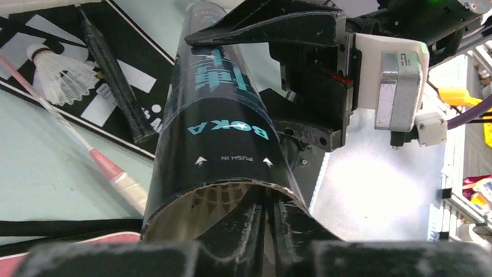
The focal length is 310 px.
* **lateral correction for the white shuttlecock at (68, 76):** left
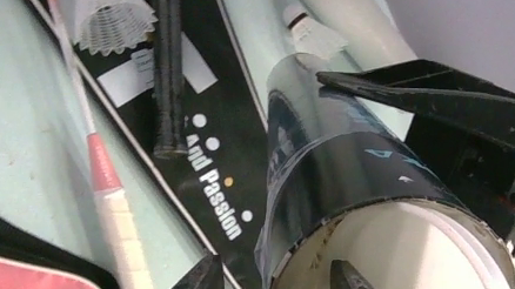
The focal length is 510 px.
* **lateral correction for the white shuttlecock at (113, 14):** left
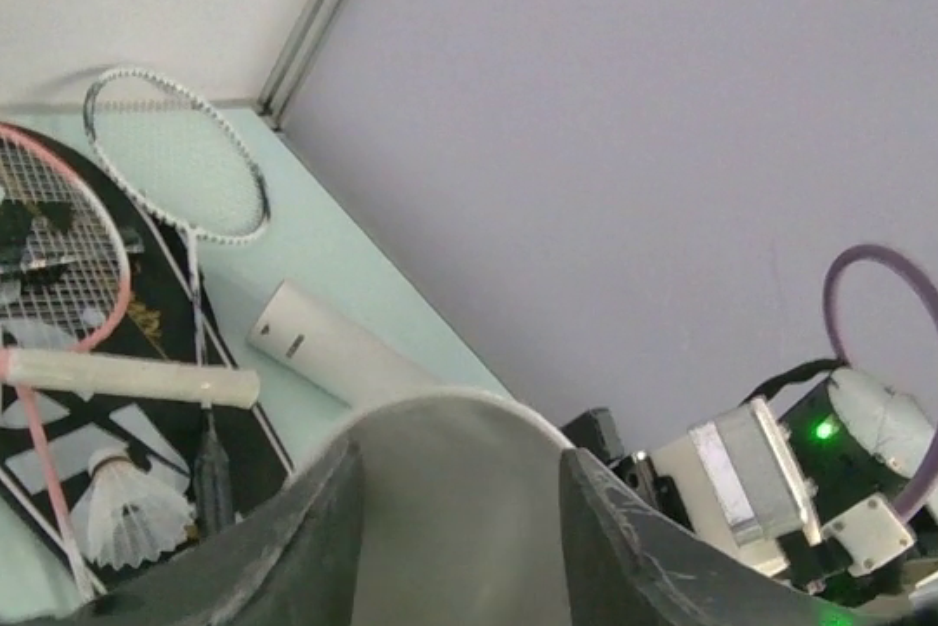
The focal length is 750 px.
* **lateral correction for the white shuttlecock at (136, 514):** left
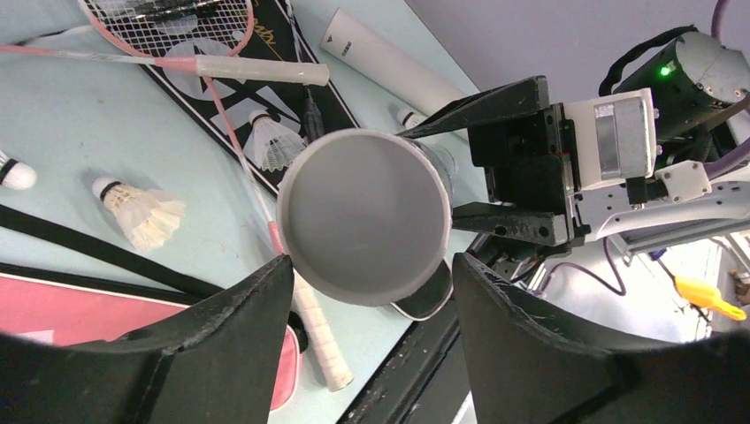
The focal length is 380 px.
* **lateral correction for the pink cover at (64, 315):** left
